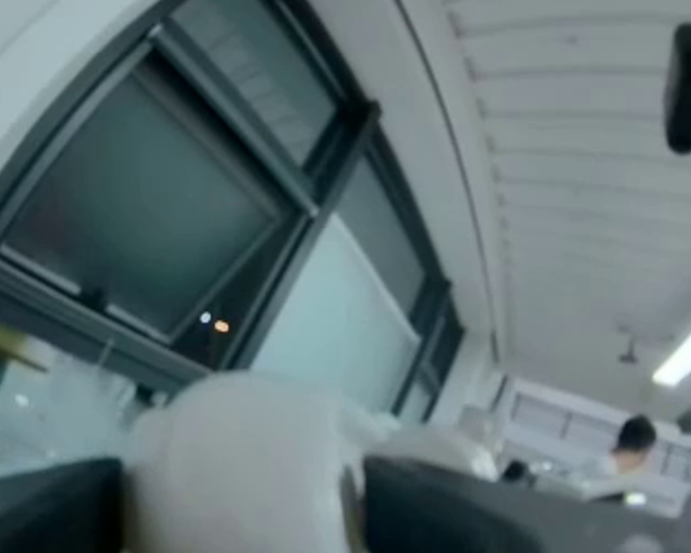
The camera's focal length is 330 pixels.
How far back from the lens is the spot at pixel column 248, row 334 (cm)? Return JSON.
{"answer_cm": 109.5}

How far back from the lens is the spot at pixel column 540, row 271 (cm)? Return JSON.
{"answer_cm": 267.4}

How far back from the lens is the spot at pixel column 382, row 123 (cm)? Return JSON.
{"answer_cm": 170.3}

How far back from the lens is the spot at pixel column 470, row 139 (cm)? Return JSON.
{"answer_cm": 176.4}

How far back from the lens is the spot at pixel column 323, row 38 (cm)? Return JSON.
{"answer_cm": 131.5}

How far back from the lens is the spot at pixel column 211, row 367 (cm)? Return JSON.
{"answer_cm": 103.9}

